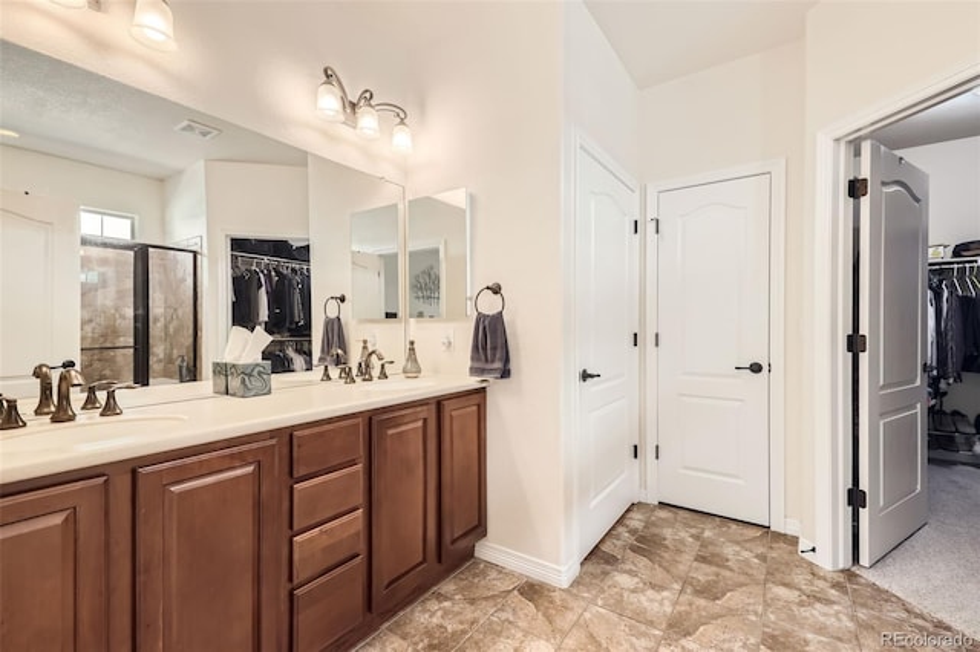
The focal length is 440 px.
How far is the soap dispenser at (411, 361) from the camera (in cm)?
241.0
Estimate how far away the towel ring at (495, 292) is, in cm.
223.8
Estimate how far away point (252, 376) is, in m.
1.743
